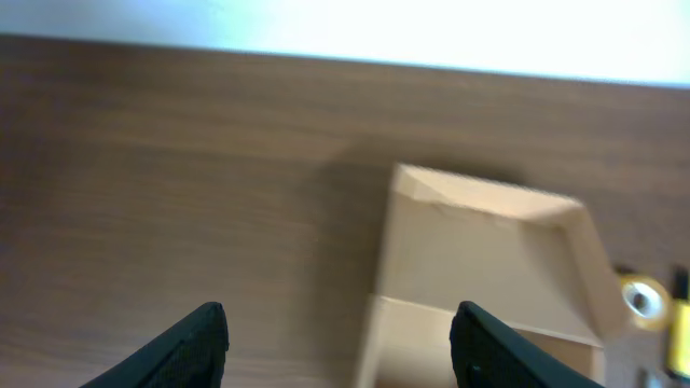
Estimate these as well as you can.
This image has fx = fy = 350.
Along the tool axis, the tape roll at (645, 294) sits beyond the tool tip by 0.227 m.
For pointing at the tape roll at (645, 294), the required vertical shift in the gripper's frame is down.
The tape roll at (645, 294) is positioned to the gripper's right.
